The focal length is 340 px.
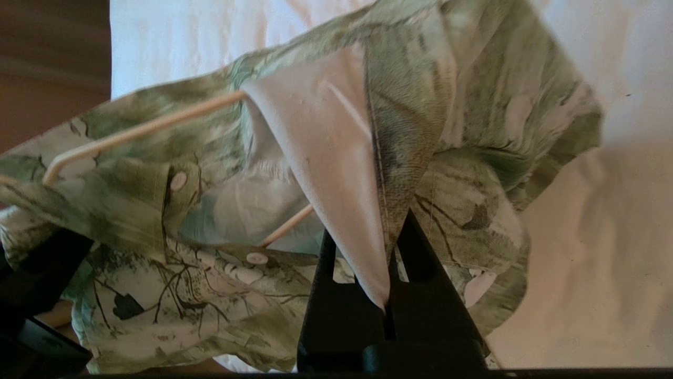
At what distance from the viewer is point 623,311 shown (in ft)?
0.87

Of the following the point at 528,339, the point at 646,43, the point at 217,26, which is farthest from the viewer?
the point at 217,26

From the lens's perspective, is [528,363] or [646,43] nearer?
[646,43]

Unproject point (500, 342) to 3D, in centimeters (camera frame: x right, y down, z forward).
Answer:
(15.4, 14.2, 31.4)

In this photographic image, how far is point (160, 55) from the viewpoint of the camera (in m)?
0.56

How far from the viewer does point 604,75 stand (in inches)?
10.19

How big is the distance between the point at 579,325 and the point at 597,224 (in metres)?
0.09

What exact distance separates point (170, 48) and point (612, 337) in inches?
26.33

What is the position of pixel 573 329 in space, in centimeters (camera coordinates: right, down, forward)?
(20.2, 11.8, 28.4)

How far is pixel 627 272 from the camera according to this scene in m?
0.26

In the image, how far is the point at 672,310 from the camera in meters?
0.25

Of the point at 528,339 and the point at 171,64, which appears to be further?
the point at 171,64

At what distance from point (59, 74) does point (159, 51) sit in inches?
32.45

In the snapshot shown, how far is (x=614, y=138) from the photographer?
0.26m

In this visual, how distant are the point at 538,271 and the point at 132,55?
2.306ft

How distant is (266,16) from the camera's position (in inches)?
17.30

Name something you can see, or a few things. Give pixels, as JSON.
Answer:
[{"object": "cloth", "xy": [336, 173]}]

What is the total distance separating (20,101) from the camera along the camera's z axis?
103.3 cm
